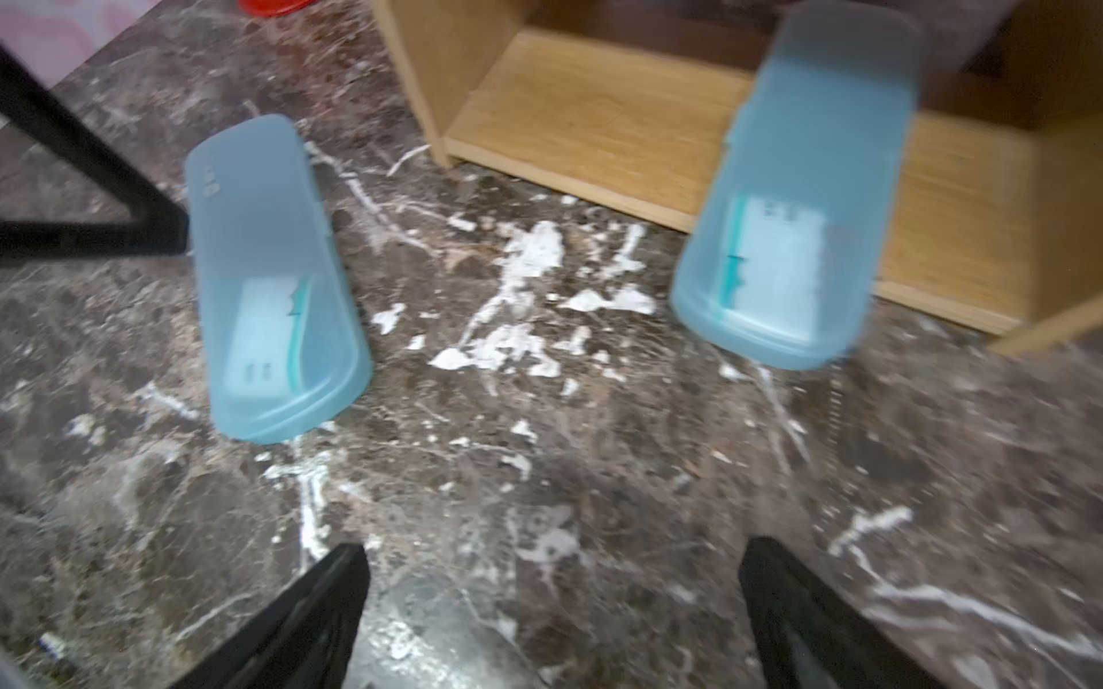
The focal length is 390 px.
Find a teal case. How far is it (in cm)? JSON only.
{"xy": [285, 345], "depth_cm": 19.9}
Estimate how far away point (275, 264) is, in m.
0.222
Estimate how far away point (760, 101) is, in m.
0.205
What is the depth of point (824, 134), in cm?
19.2
